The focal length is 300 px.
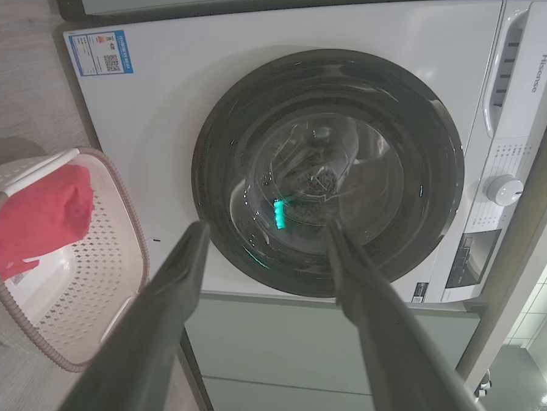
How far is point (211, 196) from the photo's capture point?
58.2 cm

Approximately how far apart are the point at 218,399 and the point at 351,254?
1263mm

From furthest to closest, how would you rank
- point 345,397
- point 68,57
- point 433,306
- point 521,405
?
1. point 521,405
2. point 345,397
3. point 433,306
4. point 68,57

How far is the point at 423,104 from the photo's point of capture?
1.450 feet

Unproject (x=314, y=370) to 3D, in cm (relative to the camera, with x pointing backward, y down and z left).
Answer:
(-90.8, 49.1, -12.4)

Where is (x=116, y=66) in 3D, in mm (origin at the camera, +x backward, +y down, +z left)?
(-521, -247, 278)

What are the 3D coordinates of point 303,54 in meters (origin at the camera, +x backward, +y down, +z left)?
(-0.442, -0.227, -0.046)

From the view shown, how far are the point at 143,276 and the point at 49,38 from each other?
0.464m

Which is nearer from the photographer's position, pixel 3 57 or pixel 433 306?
pixel 3 57

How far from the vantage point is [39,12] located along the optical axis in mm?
497

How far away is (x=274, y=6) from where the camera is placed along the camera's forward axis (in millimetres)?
441

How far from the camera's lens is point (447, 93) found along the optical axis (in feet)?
1.488

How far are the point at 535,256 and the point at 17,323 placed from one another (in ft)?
2.836

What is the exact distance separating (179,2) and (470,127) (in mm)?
504

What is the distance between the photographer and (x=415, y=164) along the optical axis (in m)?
0.518

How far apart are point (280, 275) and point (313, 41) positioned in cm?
45.3

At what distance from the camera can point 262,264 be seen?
64.9 cm

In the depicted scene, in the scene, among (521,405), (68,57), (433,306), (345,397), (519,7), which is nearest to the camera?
(519,7)

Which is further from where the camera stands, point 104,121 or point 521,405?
point 521,405

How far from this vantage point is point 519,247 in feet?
2.024

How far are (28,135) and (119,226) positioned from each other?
0.210m

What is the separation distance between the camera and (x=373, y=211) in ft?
1.974

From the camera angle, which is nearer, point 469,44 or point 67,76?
point 469,44
